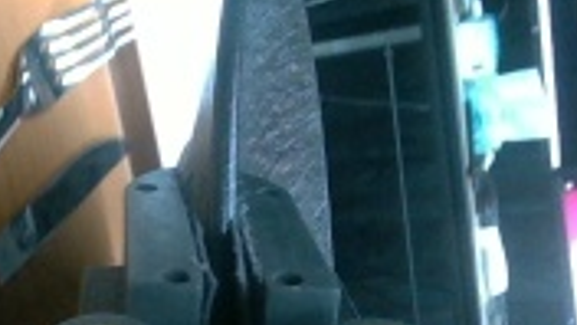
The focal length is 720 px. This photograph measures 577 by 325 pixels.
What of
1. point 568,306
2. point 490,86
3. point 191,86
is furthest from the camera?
point 568,306

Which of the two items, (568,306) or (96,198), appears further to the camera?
(568,306)

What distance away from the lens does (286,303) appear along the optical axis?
81 millimetres

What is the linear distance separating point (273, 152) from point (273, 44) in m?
0.029

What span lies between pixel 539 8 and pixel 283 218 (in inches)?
65.43

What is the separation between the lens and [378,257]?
1864 millimetres

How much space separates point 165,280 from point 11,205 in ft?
0.498

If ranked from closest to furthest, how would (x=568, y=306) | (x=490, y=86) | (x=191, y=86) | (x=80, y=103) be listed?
(x=80, y=103)
(x=191, y=86)
(x=490, y=86)
(x=568, y=306)

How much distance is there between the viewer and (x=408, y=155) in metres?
1.813

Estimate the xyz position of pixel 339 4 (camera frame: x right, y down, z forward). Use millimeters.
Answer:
(107, -364, 1744)

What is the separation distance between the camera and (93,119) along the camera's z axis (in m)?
0.268

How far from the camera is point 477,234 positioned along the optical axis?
1318mm

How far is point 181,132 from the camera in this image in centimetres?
35.3

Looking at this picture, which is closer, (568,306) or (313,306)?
(313,306)

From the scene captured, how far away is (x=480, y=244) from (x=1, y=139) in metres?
1.199

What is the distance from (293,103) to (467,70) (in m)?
1.207

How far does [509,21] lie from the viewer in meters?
1.749

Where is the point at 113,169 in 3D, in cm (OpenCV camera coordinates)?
(-6.9, 0.2, 27.6)

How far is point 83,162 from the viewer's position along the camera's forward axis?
253 mm

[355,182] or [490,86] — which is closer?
[490,86]

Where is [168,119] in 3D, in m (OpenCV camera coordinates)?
(-0.058, -0.021, 0.341)

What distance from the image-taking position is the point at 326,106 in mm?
1804

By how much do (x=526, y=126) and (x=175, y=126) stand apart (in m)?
1.222
